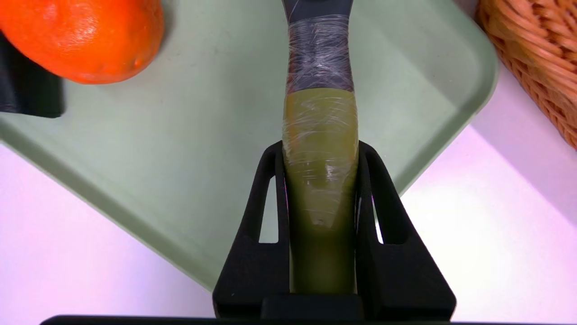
What's the depth of the spot at (192, 39) in this frame (millimeters)? Return JSON.
Answer: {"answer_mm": 200}
how far the spot at (561, 78) from the spot at (437, 195)
Report lengths in millimeters. Return JSON.
Answer: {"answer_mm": 117}
What's the distance from my viewpoint to the spot at (437, 195) (millimeters)? Return JSON.
Answer: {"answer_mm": 230}
So which is further, the spot at (534, 139) or the spot at (260, 302)? Return JSON.
Answer: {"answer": "spot at (534, 139)"}
